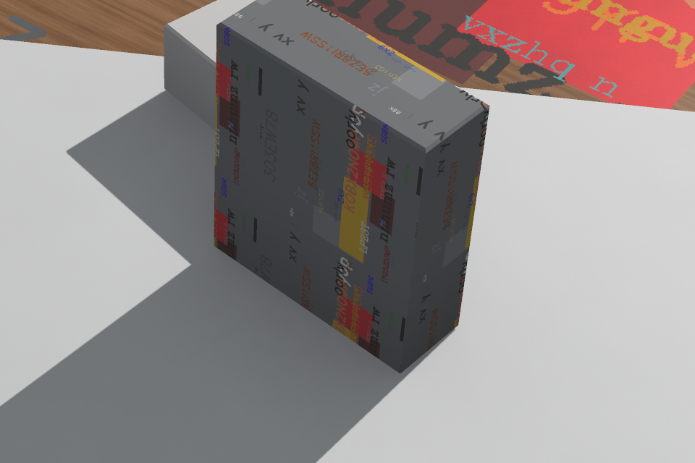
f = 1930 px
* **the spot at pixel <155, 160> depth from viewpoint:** 59.2 centimeters
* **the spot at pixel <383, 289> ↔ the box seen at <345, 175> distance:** 3.5 centimeters
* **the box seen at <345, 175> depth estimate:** 50.4 centimeters
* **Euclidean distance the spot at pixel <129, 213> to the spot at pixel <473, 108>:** 13.2 centimeters
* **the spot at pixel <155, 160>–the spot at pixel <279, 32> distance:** 10.0 centimeters
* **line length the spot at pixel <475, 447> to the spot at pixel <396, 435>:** 2.1 centimeters
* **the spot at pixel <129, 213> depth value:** 57.5 centimeters
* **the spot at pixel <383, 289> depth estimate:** 51.9 centimeters
